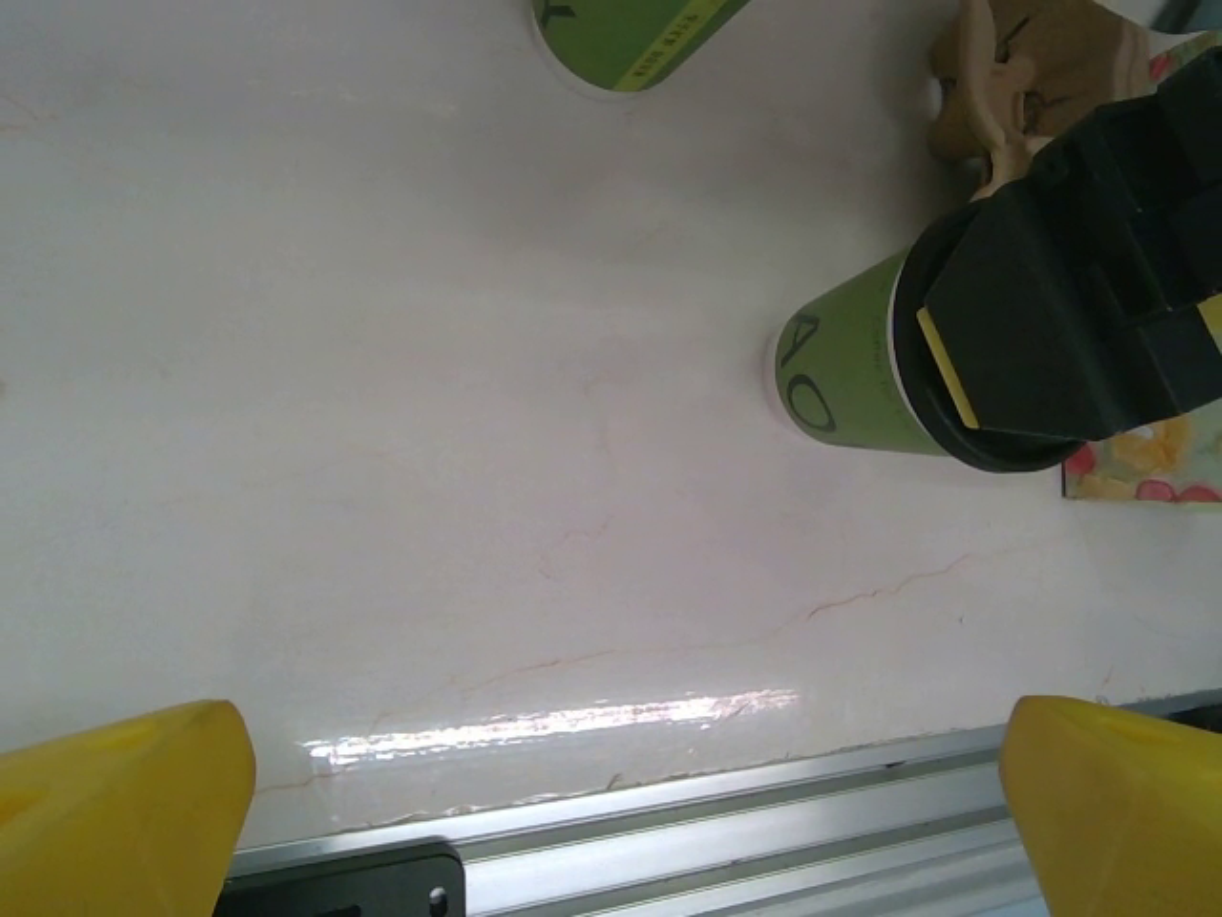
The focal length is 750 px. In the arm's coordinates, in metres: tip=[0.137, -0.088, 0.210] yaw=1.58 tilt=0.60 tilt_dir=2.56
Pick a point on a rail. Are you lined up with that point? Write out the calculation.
Rail: pixel (764, 841)
Spot straight below the gripper: (431, 574)
Offset right in the image ~ 0.143 m
Offset up in the image ~ -0.125 m
Image right, in the arm's axes = (cos(yaw), sin(yaw)) = (cos(1.58), sin(1.58)) = (-0.009, 1.000)
Image up, in the arm's axes = (-sin(yaw), cos(yaw)) = (-1.000, -0.009)
Move = offset right * image right + offset up * image up = 0.143 * (-0.009, 1.000) + (-0.125) * (-1.000, -0.009) = (0.124, 0.144) m
Goal = tip + move = (0.137, -0.088) + (0.124, 0.144) = (0.261, 0.056) m
Length of the move = sqrt(0.124**2 + 0.144**2) = 0.190 m
Lined up (within 0.02 m)? 0.190 >= 0.02, so no
